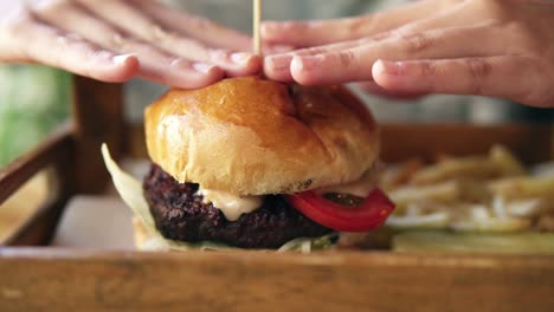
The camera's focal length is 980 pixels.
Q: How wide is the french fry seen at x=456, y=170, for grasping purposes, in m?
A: 0.012m.
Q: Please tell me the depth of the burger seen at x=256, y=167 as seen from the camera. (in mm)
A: 424mm.
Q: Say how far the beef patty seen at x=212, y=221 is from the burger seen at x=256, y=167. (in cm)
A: 3.4cm.
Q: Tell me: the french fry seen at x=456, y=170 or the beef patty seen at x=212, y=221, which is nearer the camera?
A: The beef patty.
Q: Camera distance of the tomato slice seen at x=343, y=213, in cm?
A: 44.9cm.
